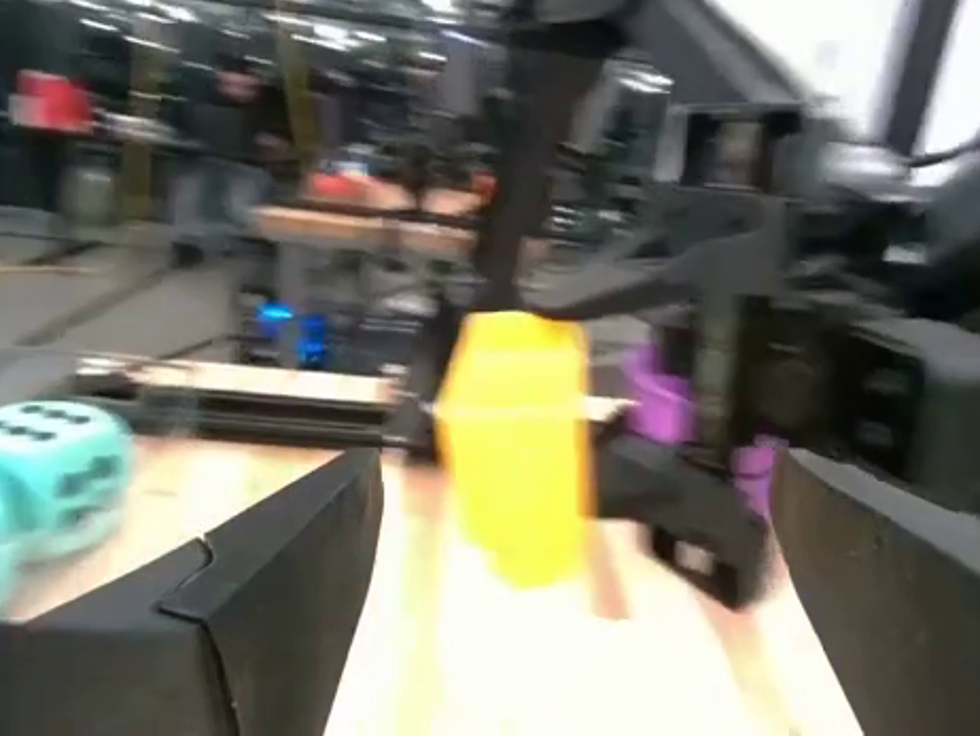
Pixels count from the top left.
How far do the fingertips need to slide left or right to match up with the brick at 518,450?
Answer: left 11 millimeters
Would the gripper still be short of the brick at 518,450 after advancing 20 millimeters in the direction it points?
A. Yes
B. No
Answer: A
